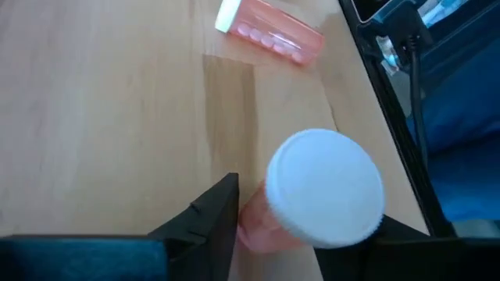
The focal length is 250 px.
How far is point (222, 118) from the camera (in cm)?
13.5
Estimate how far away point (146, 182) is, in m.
0.108
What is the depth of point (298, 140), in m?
0.058
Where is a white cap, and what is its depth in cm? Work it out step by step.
Pixel: (323, 182)
Endpoints: (325, 129), (325, 247)
Span in pixels = 247 − 129 = 118 px
Physical span ≈ 2.7 cm
Distance from the camera = focal length × physical span / span in pixels = 250 × 2.7 / 118 = 5.7 cm
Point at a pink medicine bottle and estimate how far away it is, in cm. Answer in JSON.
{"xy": [255, 22], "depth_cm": 14.7}
